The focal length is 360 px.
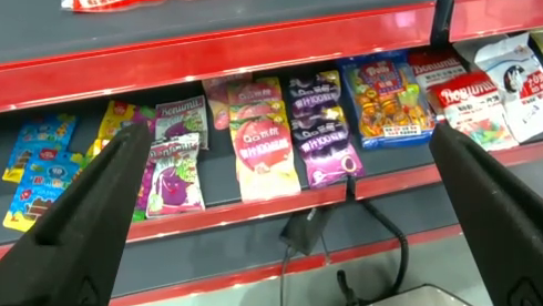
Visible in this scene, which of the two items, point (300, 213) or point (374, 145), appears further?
point (300, 213)

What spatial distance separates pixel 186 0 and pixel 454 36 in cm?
26.3

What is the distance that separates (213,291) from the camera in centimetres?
101.9

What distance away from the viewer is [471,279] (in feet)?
3.57

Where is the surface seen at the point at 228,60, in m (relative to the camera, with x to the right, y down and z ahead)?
(-0.040, -0.086, 0.338)

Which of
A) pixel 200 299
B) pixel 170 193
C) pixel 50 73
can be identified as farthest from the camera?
pixel 200 299

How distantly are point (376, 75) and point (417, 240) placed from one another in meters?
0.58

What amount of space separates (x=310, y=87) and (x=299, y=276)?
0.56 meters

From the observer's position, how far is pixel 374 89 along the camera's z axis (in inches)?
29.54

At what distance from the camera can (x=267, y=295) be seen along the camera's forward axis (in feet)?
3.36

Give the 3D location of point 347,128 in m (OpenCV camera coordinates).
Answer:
(0.153, -0.050, 0.732)

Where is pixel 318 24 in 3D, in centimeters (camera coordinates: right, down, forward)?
(4.3, -11.7, 33.1)

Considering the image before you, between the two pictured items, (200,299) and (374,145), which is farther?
(200,299)

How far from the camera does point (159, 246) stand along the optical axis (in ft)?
3.32

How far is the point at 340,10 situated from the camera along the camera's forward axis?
1.076 ft

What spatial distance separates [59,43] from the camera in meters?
0.32

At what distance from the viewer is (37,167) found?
0.66 meters

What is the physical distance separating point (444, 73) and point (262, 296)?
74.5cm

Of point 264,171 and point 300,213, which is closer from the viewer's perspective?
point 264,171

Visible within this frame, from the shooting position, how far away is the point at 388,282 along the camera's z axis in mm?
1066

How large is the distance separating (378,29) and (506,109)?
0.56 meters

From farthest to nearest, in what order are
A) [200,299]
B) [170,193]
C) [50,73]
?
1. [200,299]
2. [170,193]
3. [50,73]

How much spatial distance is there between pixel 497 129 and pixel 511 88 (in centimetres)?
9.7
